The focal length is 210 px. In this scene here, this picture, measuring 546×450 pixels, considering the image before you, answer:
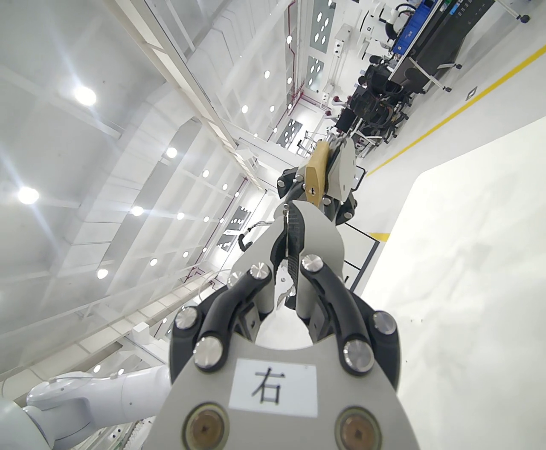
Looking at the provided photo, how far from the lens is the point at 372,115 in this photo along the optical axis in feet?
11.818

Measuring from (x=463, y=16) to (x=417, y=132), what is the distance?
1274mm

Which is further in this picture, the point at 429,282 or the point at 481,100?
the point at 481,100

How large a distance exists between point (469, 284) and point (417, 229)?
0.631 feet

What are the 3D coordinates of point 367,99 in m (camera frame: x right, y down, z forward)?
(1.659, -2.056, 3.605)

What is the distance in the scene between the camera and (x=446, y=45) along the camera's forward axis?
194.4 cm

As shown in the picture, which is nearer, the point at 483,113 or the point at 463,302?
the point at 463,302

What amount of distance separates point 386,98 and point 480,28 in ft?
5.174

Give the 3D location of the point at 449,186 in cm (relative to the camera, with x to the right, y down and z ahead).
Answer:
(34.9, -5.5, 39.7)

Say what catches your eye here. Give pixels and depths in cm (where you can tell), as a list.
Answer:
- keyhole (312, 190): 17.5 cm
- key (286, 219)

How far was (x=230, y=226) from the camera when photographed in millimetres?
6645

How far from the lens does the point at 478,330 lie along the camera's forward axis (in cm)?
21.5

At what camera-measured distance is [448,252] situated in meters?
0.323

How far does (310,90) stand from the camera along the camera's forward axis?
5918mm

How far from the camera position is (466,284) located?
0.264 metres

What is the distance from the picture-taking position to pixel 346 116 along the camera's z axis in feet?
13.821

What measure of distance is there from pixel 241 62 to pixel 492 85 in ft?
12.807

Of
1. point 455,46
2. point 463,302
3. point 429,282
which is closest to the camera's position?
point 463,302
